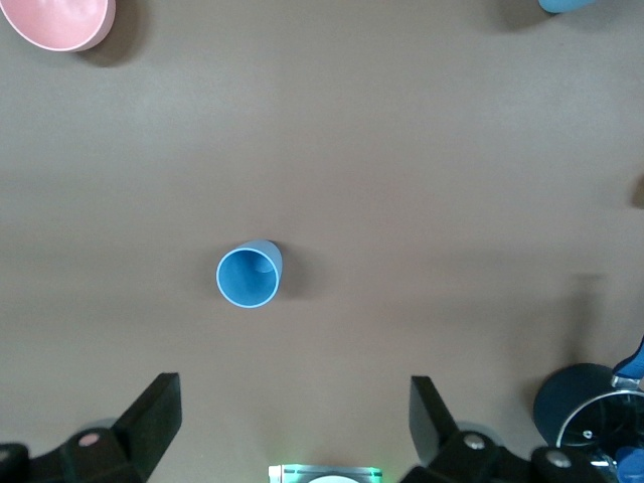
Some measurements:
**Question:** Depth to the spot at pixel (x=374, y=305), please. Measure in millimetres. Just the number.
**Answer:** 606

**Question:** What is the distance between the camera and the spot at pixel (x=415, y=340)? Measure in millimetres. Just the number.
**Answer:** 618

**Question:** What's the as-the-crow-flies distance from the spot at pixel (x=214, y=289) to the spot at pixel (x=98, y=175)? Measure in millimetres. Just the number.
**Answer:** 239

